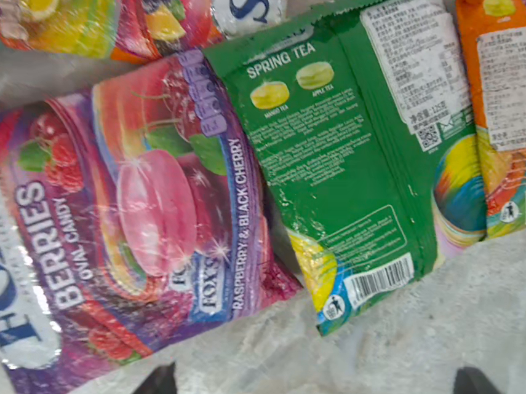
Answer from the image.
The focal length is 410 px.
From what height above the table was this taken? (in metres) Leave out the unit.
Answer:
0.230
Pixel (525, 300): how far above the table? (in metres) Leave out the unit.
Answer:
0.000
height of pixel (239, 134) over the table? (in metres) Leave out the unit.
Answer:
0.025
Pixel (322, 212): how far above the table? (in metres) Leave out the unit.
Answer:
0.032
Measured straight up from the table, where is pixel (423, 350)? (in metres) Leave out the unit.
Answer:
0.000
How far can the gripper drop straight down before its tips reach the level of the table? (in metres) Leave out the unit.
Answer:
0.136
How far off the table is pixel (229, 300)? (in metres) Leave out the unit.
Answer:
0.023
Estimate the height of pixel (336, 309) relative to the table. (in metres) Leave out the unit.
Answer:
0.025
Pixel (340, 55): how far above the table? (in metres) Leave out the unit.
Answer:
0.033
